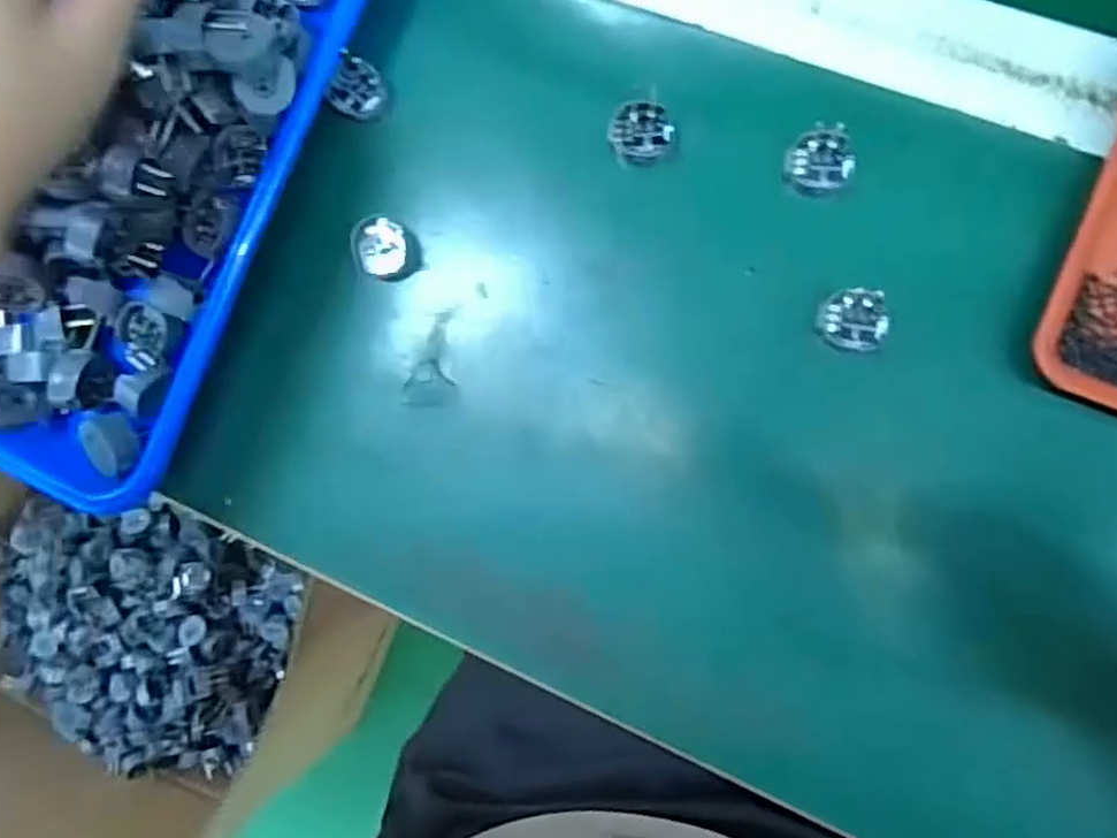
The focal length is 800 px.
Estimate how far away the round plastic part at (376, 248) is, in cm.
38.0
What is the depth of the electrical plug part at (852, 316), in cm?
33.4
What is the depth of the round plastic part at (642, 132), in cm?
35.7
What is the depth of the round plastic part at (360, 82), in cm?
37.0
